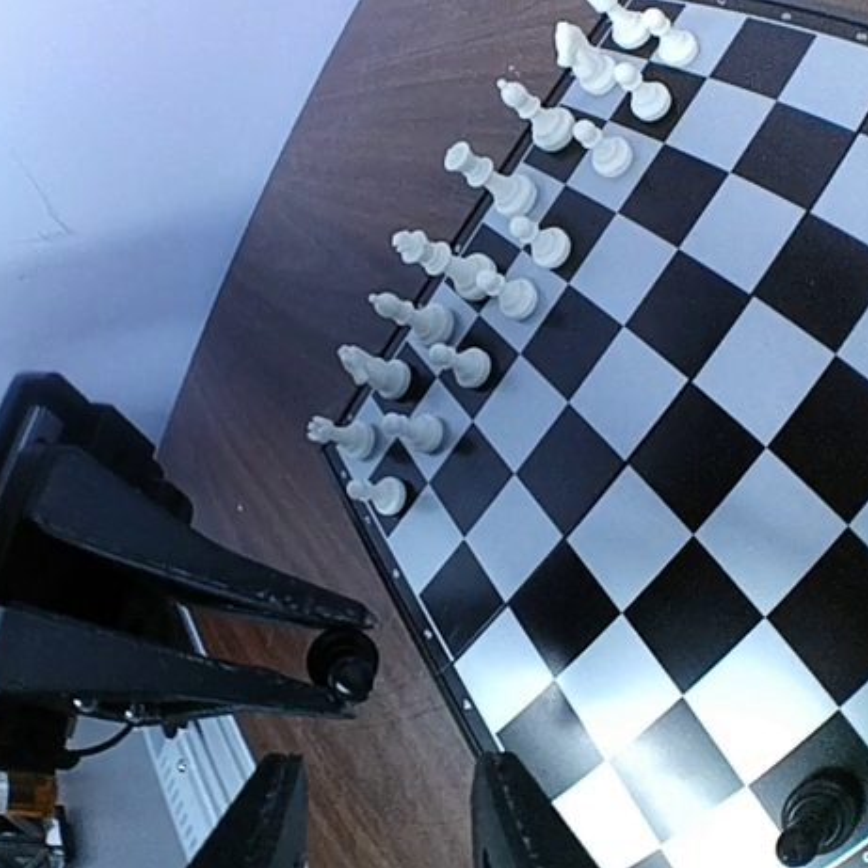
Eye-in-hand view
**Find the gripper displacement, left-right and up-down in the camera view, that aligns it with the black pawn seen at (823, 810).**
right by 0.100m; down by 0.032m

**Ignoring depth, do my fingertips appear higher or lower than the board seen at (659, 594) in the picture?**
lower

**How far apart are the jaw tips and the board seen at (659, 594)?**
approx. 0.107m

